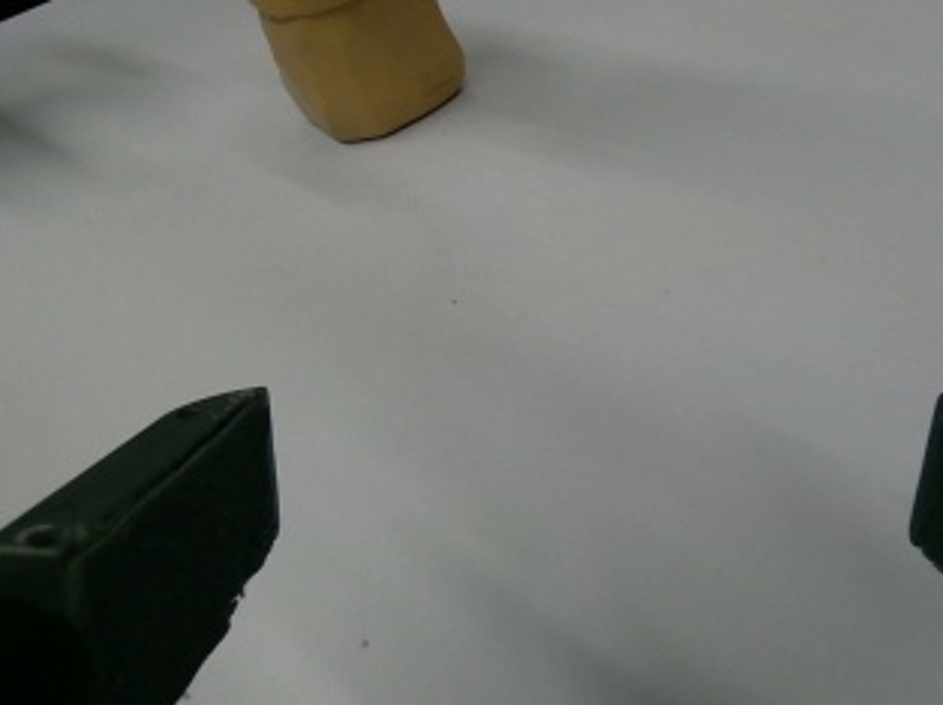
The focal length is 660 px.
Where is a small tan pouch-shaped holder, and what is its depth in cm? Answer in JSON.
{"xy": [367, 52], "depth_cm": 27.1}
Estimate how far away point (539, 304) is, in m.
0.214
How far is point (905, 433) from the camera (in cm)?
16.2
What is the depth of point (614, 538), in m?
0.158
